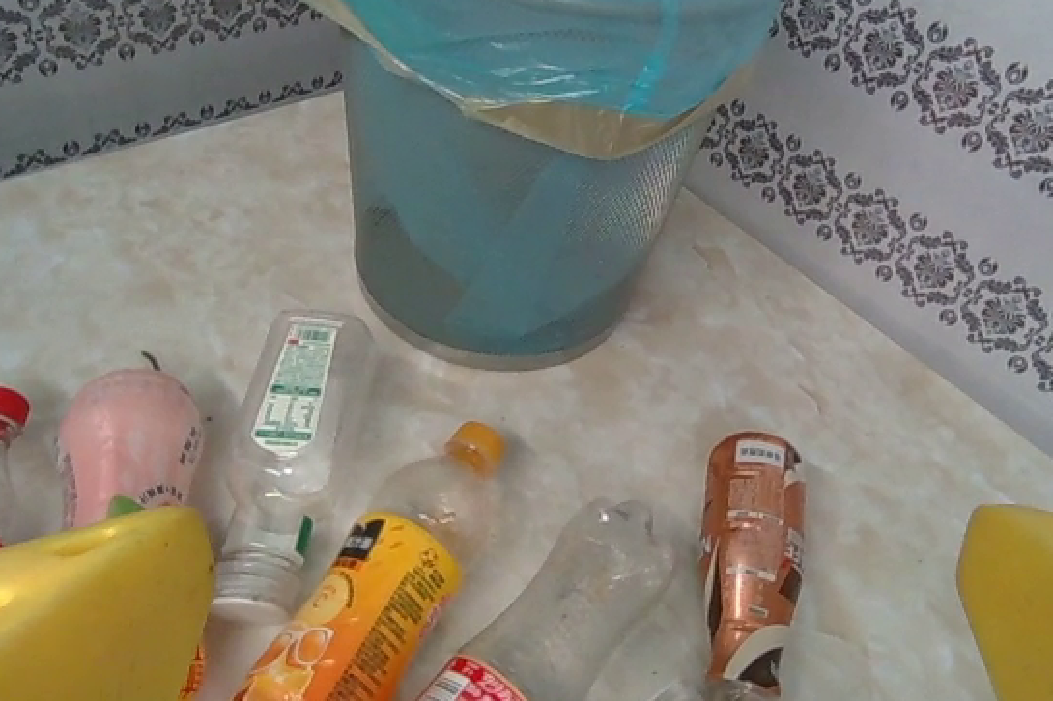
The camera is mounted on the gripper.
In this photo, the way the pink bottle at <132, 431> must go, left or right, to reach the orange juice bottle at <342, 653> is right.
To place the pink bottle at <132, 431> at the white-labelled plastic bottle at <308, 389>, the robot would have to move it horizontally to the right in the image.
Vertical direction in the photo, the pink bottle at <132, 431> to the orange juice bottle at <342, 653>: down.
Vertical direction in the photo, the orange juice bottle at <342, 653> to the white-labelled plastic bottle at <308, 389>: up.
